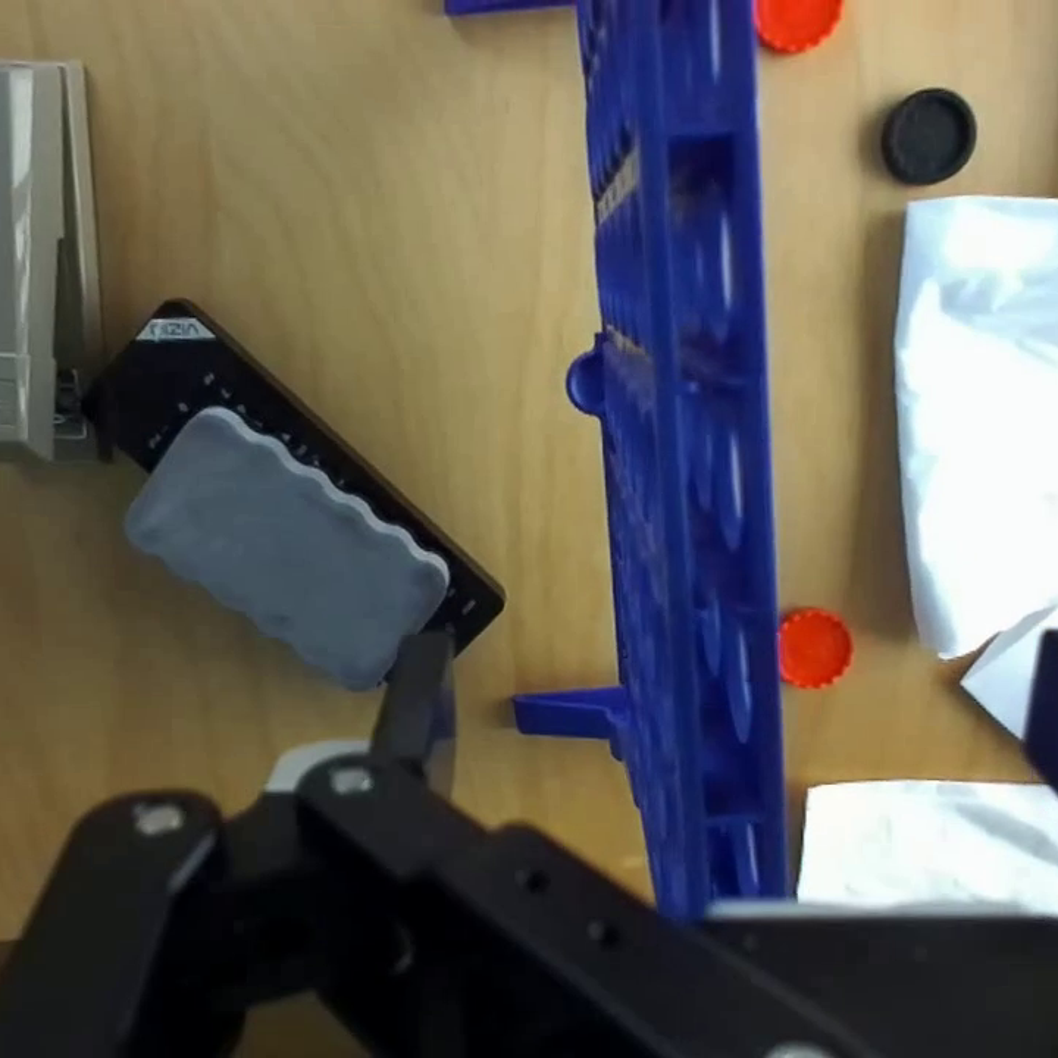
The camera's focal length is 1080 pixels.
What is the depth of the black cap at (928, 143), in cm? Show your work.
Actual size ≈ 3.0 cm
Endpoints: (928, 88), (928, 184)
Size in pixels = 184 - 88 = 96 px
Distance from the camera = focal length * actual size / size in pixels = 1080 * 3.0 / 96 = 33.8 cm
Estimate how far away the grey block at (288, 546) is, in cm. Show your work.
Actual size ≈ 5.5 cm
Endpoints: (244, 613), (331, 484)
Size in pixels = sqrt((331 - 244)^2 + (613 - 484)^2) = 156 px
Distance from the camera = focal length * actual size / size in pixels = 1080 * 5.5 / 156 = 38.1 cm
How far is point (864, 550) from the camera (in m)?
0.41
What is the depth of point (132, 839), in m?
0.10
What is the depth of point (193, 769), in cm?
43.7
